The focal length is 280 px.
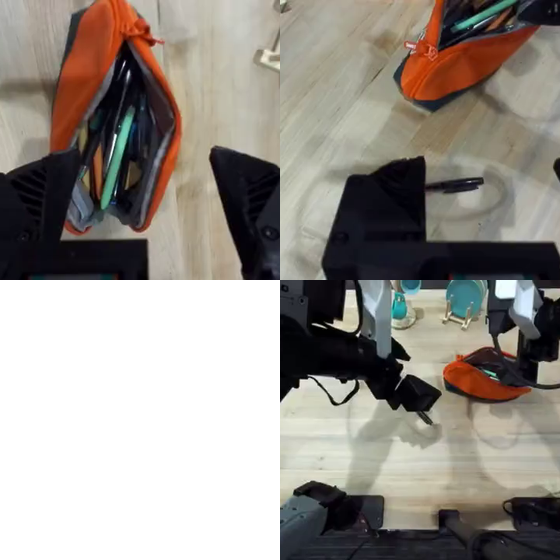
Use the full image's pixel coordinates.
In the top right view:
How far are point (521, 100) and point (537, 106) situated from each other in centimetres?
2.4

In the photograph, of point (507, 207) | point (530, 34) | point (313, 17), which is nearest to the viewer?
point (530, 34)

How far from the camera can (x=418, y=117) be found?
0.385 m

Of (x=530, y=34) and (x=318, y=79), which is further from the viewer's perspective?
(x=318, y=79)

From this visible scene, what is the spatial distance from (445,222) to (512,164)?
12.1 cm

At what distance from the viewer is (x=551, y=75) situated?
0.419 metres

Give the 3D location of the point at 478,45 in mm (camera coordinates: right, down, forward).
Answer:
(65, -105, 314)

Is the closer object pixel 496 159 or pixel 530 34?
pixel 530 34

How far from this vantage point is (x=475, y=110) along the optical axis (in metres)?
0.395

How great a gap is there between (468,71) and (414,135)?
0.108 m

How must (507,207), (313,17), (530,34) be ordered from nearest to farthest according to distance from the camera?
1. (530,34)
2. (507,207)
3. (313,17)

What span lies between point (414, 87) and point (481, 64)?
87 mm

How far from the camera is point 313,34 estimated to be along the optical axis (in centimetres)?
39.4

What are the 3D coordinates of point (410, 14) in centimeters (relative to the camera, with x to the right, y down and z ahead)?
(-1.4, -18.3, 41.6)

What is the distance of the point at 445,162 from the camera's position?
0.376 metres

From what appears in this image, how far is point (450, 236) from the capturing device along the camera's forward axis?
0.357 metres

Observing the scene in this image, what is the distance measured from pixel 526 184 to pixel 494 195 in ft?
0.157

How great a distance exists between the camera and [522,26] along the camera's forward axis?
323 mm

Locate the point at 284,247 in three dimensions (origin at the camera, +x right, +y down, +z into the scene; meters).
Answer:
(-0.159, 0.126, 0.336)

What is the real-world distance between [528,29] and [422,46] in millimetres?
129

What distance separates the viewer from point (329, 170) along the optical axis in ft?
1.176

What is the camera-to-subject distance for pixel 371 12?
1.345 feet

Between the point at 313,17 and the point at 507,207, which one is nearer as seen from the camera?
the point at 507,207
